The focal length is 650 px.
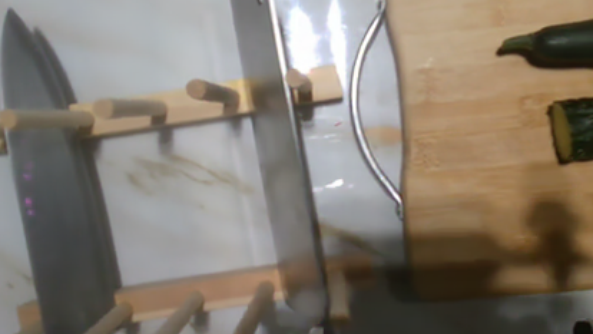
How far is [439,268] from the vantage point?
0.374m

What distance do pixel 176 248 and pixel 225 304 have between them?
0.154 feet

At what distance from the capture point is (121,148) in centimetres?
39.8

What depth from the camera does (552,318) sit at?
38.5 centimetres

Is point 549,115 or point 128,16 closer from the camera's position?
point 549,115

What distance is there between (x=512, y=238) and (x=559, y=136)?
6.4cm

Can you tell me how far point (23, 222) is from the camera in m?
0.356

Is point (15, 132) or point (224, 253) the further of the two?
point (224, 253)

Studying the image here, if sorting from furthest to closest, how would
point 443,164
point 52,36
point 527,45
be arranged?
point 52,36
point 443,164
point 527,45

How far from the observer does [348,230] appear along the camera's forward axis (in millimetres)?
393

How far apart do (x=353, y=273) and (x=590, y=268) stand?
0.459 feet

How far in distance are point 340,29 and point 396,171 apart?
0.091 metres

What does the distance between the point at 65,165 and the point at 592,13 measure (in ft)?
1.004

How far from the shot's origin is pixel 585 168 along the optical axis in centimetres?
36.7

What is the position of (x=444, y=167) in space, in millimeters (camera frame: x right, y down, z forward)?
(86, 0, 372)

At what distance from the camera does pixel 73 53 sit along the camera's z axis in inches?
15.60

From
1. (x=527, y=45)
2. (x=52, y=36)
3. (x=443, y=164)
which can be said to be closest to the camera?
(x=527, y=45)

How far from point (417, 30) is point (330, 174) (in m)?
0.098

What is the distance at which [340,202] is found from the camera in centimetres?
39.3

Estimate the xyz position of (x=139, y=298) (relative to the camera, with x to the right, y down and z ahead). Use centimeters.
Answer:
(-9.2, 7.8, 38.5)

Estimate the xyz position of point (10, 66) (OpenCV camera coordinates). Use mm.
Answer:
(-150, -53, 355)

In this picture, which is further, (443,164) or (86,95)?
(86,95)

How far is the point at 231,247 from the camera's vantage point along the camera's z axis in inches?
15.63
